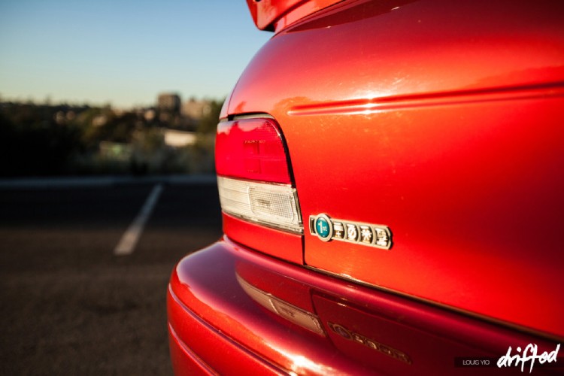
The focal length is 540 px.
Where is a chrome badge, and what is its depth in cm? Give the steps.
Pixel: (350, 231)
Endpoints: (309, 224), (391, 239)
Span in pixels = √((391 - 309)² + (239 - 224)²) = 83 px
Physical span ≈ 15.4 cm
Depth = focal length × physical span / span in pixels = 540 × 15.4 / 83 = 100.2 cm
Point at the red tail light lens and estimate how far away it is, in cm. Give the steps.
Pixel: (256, 174)
Endpoints: (235, 121), (278, 228)
Span in pixels = √((278 - 235)² + (228 - 121)²) = 115 px
Physical span ≈ 22.8 cm
Depth = focal length × physical span / span in pixels = 540 × 22.8 / 115 = 107.1 cm
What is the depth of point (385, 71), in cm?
96.3
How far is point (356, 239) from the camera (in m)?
0.99
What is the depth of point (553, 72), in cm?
90.0
